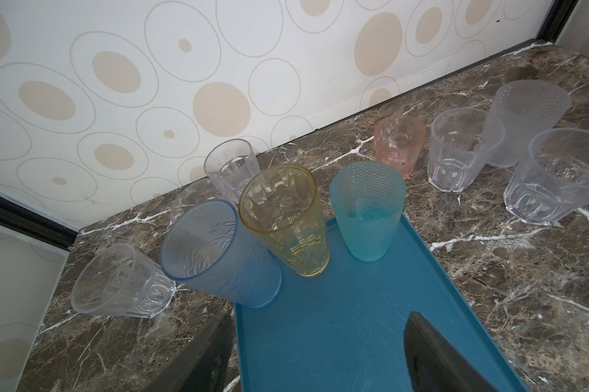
Identify the one nearer the gripper fingertips: the frosted blue tumbler near (245, 272) or the tray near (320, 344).
Answer: the frosted blue tumbler
